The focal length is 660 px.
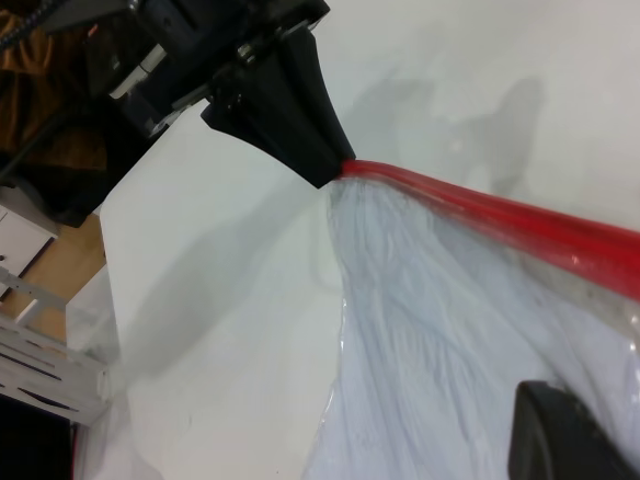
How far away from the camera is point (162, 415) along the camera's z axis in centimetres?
53.7

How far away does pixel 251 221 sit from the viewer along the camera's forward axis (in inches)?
23.05

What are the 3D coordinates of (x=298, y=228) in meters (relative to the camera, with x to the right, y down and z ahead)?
(-0.017, -0.009, 0.535)

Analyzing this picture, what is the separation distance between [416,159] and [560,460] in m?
0.401

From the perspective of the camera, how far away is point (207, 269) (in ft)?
1.951

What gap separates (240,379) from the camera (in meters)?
0.495

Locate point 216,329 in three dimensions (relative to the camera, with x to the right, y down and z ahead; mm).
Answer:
(-85, 73, 544)

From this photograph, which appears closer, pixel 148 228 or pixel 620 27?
pixel 620 27

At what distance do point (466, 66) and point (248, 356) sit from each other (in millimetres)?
271

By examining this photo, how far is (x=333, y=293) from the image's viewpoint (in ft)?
1.543

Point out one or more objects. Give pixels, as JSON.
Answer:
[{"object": "strip", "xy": [515, 219]}]

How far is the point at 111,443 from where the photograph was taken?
1217 millimetres

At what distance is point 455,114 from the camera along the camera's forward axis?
1.576 ft

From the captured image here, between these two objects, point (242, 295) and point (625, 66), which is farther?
point (242, 295)

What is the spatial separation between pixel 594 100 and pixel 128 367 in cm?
43.9

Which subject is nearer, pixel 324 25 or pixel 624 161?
pixel 624 161

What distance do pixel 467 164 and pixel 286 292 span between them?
16.4cm

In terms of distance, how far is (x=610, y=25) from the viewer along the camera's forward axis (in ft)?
1.395
